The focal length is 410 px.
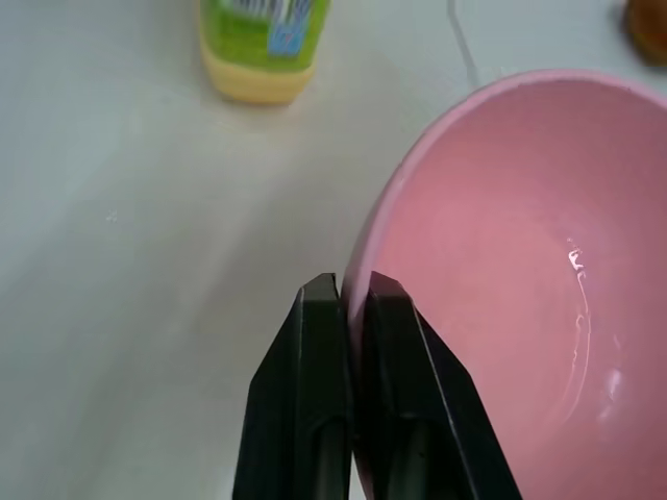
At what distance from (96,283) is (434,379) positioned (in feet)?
0.543

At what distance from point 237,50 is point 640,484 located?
0.228 m

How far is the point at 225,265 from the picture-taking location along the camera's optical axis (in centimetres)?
19.3

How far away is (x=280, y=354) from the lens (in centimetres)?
6.7

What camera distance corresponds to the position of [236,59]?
188mm

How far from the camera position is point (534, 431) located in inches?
5.67

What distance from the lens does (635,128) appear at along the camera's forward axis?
0.355 feet

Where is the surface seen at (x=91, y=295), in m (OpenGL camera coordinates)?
(-0.103, -0.020, -0.177)

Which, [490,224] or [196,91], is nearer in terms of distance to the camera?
[490,224]

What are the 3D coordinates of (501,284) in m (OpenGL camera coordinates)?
(0.060, -0.012, -0.141)

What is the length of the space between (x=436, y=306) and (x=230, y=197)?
118mm

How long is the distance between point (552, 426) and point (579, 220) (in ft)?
0.244

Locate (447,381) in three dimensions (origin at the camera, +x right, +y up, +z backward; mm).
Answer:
(19, -21, -64)

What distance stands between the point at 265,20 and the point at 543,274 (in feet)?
0.492

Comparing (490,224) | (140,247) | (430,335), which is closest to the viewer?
(430,335)

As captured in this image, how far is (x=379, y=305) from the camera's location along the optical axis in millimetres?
72

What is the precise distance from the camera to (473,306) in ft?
0.454

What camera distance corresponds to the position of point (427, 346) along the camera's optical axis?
0.067m

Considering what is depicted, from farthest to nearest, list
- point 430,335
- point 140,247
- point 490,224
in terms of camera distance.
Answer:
point 140,247 > point 490,224 > point 430,335

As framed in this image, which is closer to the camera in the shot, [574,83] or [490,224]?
[574,83]

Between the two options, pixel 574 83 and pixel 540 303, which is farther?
pixel 540 303

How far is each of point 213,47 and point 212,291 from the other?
11.0 centimetres

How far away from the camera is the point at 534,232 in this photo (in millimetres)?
142
